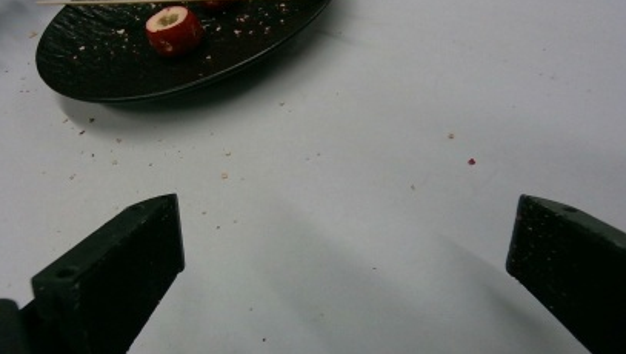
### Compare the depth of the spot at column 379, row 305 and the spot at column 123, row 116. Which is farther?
The spot at column 123, row 116 is further away.

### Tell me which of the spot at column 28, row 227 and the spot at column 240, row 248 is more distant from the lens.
The spot at column 28, row 227 is further away.

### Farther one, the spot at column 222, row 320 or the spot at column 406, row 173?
The farther one is the spot at column 406, row 173.

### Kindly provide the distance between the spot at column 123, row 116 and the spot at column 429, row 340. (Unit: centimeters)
Somewhere around 19.5 centimeters.

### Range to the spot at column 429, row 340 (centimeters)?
Approximately 10.2 centimeters.

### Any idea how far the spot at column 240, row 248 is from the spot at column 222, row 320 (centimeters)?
About 2.7 centimeters apart.

